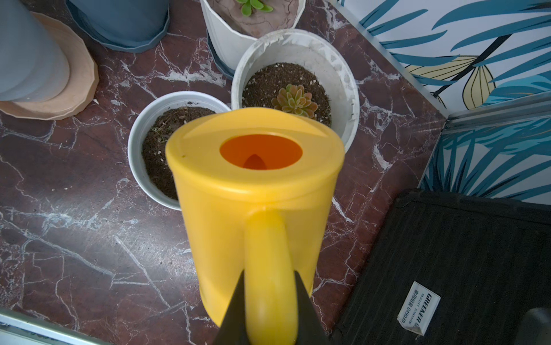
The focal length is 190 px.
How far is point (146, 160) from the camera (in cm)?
23.6
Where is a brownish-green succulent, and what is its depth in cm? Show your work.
Position in the image: (295, 99)
Edge pixels: (278, 95), (317, 104)
Apparent size = √((317 − 278)² + (104 − 95)²) = 40 px
Actual size ≈ 5.7 cm
Depth = focal length × actual size ÷ apparent size = 190 × 5.7 ÷ 40 = 27.1 cm
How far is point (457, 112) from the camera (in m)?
0.519
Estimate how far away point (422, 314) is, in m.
0.293
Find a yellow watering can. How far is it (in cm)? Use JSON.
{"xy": [256, 191], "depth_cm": 7.0}
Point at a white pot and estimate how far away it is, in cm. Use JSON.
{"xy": [343, 69], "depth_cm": 25.4}
